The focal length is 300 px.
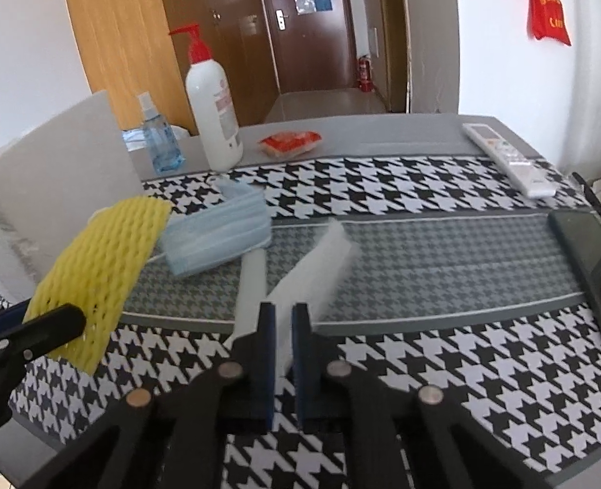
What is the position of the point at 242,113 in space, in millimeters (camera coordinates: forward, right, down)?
(2078, -434, -994)

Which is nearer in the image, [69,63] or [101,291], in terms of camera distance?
[101,291]

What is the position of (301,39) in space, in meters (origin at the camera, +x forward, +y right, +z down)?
(3.004, 0.048, -2.474)

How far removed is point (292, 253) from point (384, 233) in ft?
0.263

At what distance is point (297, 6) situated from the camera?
2.709 meters

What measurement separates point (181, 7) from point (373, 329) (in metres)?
1.678

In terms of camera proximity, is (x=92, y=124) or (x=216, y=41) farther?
(x=216, y=41)

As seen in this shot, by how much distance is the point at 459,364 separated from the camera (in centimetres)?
15.4

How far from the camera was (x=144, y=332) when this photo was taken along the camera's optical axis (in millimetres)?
201

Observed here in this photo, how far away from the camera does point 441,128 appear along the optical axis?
408 mm

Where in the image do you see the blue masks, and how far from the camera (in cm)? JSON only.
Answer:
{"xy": [216, 239], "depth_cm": 23.0}

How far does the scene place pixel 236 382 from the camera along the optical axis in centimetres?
7.5

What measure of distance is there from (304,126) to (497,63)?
3.692ft

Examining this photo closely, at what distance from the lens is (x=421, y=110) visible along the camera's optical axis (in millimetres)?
1639

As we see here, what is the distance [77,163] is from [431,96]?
1697 millimetres

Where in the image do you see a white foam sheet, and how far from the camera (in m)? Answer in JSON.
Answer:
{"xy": [311, 273], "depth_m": 0.217}

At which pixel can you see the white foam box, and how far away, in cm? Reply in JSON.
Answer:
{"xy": [48, 191], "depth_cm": 17.0}

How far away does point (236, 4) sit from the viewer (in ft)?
6.132

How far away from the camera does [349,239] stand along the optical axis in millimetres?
249

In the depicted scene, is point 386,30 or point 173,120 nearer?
point 173,120
